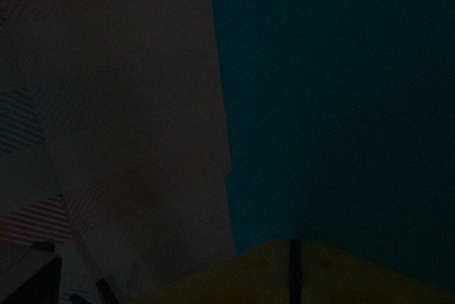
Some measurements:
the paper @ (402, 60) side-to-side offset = right 0.6 inches
